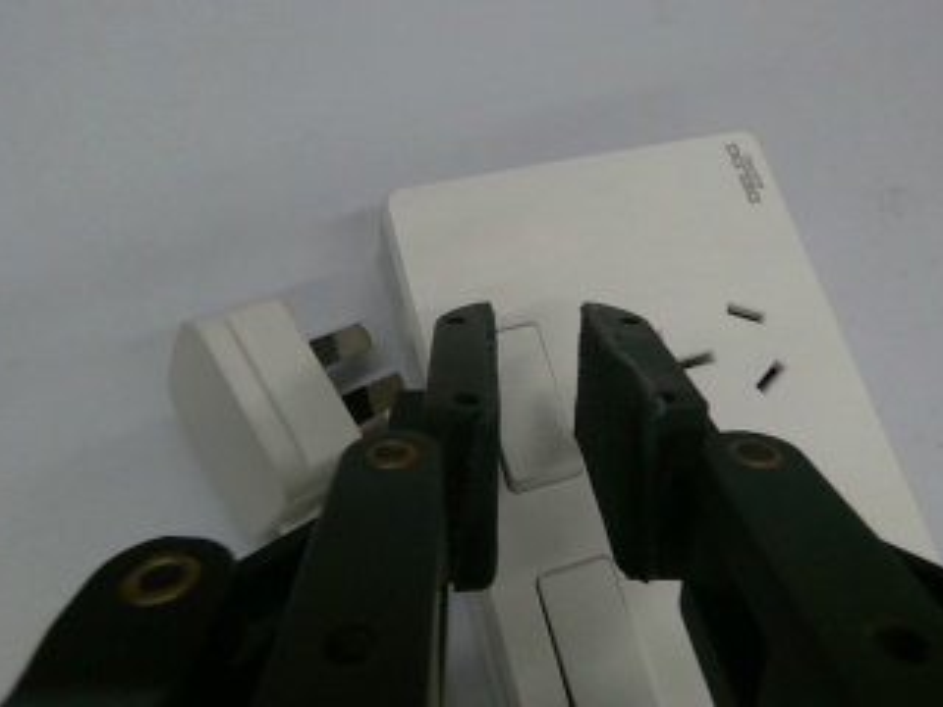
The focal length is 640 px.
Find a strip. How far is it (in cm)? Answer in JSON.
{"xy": [652, 251], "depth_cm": 13.0}
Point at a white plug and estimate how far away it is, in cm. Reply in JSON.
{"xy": [246, 405], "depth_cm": 9.7}
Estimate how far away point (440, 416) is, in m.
0.074
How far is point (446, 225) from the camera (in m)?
0.125
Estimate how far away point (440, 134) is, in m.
0.159
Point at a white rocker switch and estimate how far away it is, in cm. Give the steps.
Location: (528, 422)
Edge pixels: (505, 327), (547, 481)
Apparent span = √((547 − 505)² + (481 − 327)²) = 160 px
Real span ≈ 2.9 cm
Distance = focal length × real span / apparent span = 640 × 2.9 / 160 = 11.6 cm
